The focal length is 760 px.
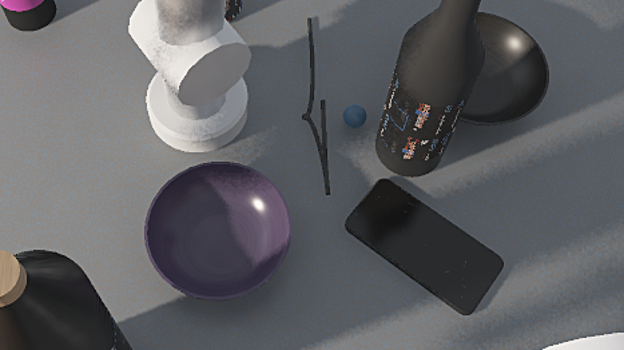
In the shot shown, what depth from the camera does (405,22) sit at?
93.2 centimetres

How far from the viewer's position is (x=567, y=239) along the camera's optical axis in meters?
0.818

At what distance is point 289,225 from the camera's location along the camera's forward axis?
760 millimetres

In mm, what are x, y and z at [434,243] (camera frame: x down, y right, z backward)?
(70, 127, -798)

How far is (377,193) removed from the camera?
0.819m

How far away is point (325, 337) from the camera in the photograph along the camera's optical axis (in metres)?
0.757

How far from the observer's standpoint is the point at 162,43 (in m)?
0.706

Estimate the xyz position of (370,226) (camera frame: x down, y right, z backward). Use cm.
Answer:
(5.3, 6.1, -80.2)

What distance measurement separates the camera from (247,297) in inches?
30.31

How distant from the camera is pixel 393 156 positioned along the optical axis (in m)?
0.813

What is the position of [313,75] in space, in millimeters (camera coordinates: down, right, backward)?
(-117, 1, -884)

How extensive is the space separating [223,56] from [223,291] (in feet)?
0.756

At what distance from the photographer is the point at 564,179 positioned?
0.849 meters
